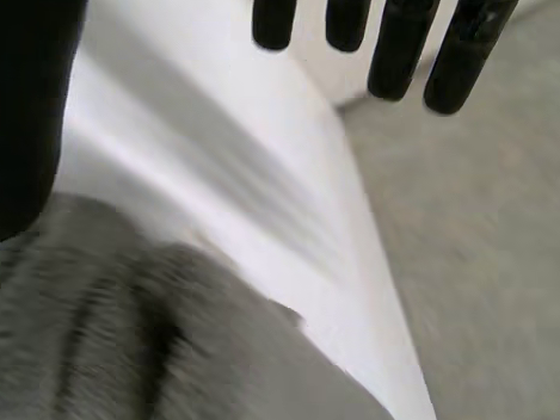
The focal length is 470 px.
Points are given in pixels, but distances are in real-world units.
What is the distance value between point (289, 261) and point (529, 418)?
376mm

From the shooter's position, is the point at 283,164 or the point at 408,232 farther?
the point at 408,232

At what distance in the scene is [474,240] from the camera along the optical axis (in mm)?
672

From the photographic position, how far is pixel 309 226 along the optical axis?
47.1cm

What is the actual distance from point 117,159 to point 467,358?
535 millimetres

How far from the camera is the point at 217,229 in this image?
309 millimetres

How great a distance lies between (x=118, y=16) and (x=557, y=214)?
1.931ft

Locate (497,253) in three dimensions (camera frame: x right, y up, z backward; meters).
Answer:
(0.294, -0.059, -0.647)

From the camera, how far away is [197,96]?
1.198ft

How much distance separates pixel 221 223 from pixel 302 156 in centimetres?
24.9

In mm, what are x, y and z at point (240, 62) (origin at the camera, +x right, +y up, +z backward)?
(-42, 156, -489)

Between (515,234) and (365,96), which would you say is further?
(365,96)

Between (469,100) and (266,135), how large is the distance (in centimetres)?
45.5

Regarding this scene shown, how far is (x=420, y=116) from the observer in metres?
0.808

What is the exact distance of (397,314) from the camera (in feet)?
2.105

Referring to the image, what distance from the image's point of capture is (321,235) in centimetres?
49.3

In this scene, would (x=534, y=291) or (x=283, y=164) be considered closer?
(x=283, y=164)

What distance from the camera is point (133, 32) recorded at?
31.5 centimetres

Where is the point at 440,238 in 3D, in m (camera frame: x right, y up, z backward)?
(0.234, -0.041, -0.699)

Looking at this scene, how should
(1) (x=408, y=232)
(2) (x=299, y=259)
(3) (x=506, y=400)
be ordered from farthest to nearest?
1. (1) (x=408, y=232)
2. (3) (x=506, y=400)
3. (2) (x=299, y=259)

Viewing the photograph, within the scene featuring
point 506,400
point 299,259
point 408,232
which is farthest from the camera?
point 408,232

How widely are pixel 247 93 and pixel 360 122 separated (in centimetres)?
44.8

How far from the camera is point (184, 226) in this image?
0.905 feet
